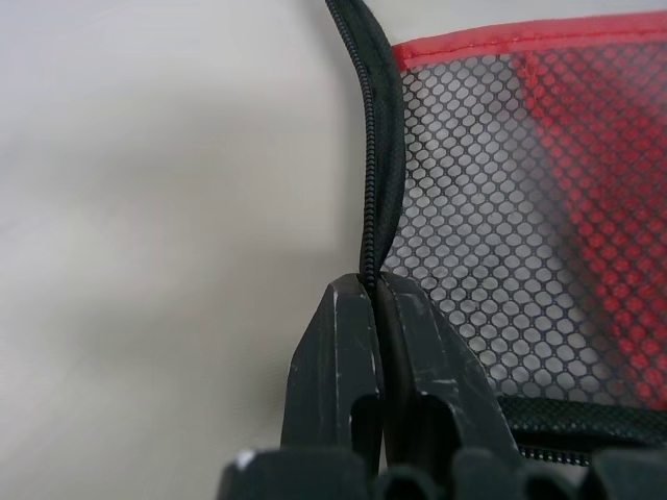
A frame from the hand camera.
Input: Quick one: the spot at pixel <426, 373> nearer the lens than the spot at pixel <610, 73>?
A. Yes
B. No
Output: A.
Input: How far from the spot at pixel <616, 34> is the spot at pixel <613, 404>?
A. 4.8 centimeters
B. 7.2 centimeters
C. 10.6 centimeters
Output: C.
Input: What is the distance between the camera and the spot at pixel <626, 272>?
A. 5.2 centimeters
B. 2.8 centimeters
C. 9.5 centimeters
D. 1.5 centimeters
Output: C.
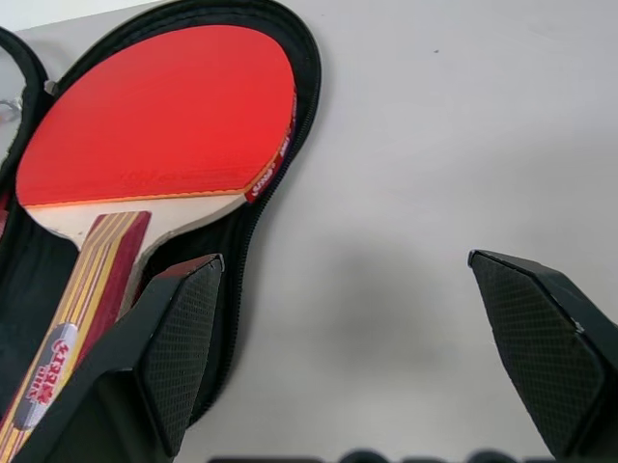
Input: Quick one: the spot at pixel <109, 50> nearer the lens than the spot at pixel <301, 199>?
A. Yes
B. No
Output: B.
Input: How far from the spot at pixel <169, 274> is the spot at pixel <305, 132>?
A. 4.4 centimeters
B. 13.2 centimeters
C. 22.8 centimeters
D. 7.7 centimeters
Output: B.
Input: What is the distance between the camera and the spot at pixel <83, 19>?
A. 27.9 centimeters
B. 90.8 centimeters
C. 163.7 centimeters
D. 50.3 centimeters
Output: A.
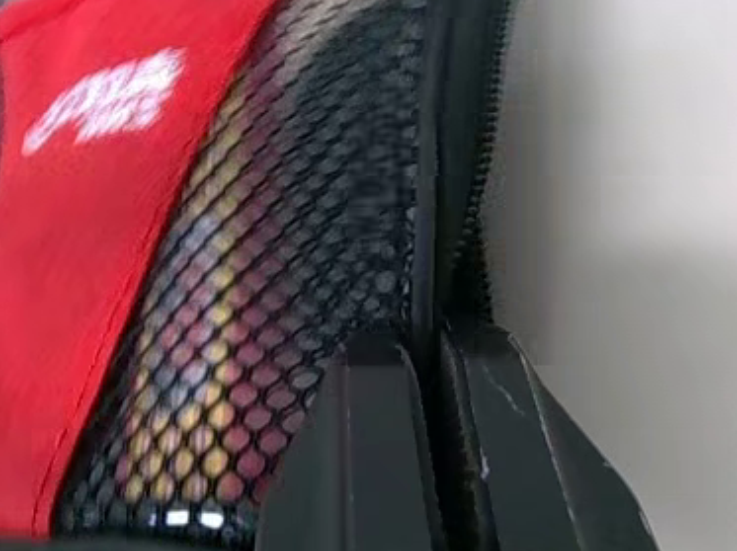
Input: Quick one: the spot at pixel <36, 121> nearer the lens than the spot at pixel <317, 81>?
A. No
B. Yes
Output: A.
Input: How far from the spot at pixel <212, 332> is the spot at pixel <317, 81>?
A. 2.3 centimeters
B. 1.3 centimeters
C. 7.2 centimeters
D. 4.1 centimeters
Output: D.
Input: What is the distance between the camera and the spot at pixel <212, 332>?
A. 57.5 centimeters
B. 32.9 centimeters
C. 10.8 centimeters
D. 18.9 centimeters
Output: C.
